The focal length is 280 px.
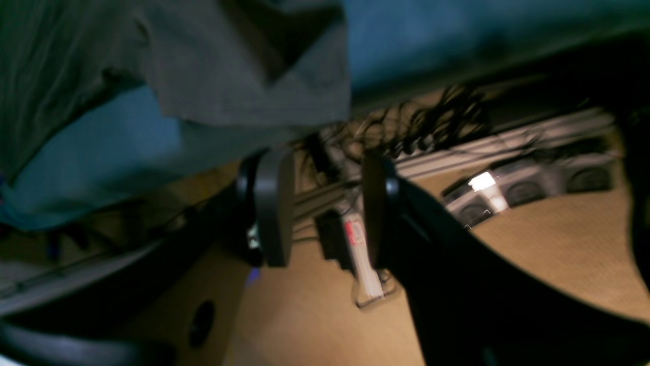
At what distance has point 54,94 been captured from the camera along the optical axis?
24.4 cm

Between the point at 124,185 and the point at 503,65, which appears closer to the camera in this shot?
the point at 503,65

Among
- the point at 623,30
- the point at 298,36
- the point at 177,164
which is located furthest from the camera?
the point at 177,164

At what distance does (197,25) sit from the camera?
151mm

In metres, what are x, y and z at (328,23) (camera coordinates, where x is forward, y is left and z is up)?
(0.126, -0.001, 0.072)

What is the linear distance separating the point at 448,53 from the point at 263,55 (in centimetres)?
8.8

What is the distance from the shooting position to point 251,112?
0.147m

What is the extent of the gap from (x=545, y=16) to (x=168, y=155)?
0.223 meters

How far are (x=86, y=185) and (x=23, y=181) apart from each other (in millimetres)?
134

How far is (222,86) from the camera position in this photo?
5.90 inches

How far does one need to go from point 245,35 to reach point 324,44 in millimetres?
47

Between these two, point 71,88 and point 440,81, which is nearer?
point 440,81

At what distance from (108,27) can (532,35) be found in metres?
0.262

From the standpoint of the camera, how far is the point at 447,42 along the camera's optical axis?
0.111 m

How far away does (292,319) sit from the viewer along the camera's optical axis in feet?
3.672

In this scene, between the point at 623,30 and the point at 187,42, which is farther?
the point at 187,42

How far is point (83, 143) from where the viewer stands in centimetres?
24.6

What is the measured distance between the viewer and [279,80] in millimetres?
140

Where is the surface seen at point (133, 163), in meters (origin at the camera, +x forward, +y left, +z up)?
(0.221, 0.153, 0.016)

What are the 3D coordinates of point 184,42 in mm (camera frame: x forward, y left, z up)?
(154, 79, 78)

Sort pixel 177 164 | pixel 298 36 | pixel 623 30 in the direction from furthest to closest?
pixel 177 164 > pixel 298 36 > pixel 623 30

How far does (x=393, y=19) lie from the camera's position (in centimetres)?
11.8
